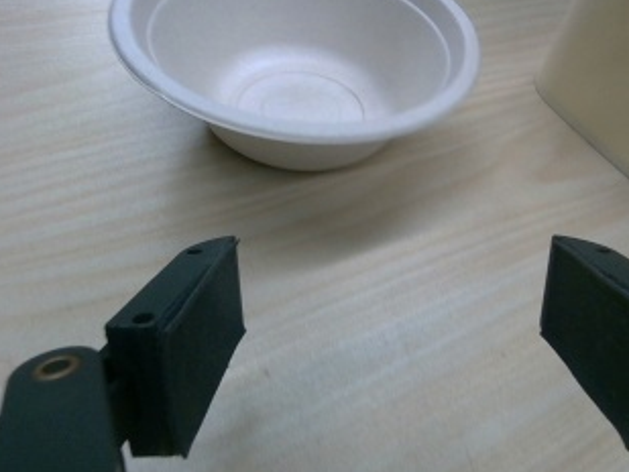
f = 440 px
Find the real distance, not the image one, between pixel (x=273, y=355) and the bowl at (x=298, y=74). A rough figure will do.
14 cm
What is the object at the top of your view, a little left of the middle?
It is an empty, round, whitish bowl.
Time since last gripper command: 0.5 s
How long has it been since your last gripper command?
It has been 0.5 seconds since my last gripper command.
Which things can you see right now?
I can see a whitish bowl, a wood-grain surface, part of a cream-coloured object and my two dark gripper fingers.
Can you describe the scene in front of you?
I see a pale surface with a wood-grain pattern and an empty whitish bowl resting on it. My two dark gripper fingers are open at the lower left and right edges, with nothing between them. Part of a plain cream-coloured object shows in the upper right corner.
